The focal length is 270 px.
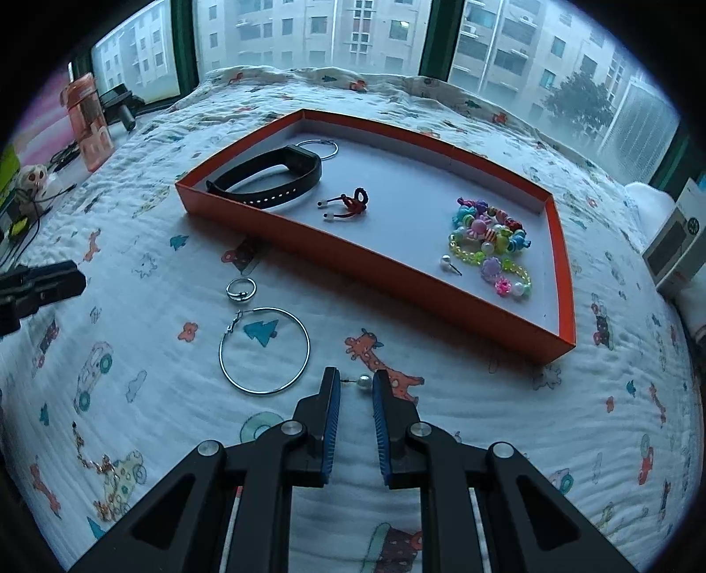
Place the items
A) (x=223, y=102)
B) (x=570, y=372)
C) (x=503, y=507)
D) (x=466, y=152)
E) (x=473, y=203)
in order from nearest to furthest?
(x=503, y=507) → (x=570, y=372) → (x=473, y=203) → (x=466, y=152) → (x=223, y=102)

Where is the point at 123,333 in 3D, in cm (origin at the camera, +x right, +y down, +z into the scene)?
(-15.0, 1.9, 12.8)

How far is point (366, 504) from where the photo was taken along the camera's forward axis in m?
0.097

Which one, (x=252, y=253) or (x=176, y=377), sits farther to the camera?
(x=252, y=253)

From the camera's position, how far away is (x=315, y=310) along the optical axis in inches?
5.91

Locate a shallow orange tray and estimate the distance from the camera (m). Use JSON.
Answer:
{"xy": [353, 273], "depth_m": 0.156}

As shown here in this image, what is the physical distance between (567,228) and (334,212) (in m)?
0.261

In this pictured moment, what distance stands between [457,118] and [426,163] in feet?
0.695

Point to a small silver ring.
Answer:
[241,290]

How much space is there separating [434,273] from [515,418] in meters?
0.103

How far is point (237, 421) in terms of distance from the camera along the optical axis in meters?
0.113

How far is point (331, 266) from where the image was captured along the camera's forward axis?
0.161m

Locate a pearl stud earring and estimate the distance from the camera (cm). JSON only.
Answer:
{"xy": [363, 380], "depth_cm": 12.8}

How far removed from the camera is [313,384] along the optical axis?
0.418 feet

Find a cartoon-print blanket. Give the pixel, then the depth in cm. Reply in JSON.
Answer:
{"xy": [185, 211], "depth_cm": 19.2}

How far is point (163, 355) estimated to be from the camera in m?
0.125

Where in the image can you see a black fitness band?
(269, 178)

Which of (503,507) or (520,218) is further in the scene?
(520,218)

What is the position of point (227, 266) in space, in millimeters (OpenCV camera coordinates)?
(-83, -25, 163)

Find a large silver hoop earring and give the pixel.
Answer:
(264, 351)

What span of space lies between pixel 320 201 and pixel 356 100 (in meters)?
0.305

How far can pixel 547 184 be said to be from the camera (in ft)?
0.909

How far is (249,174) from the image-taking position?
0.210 m
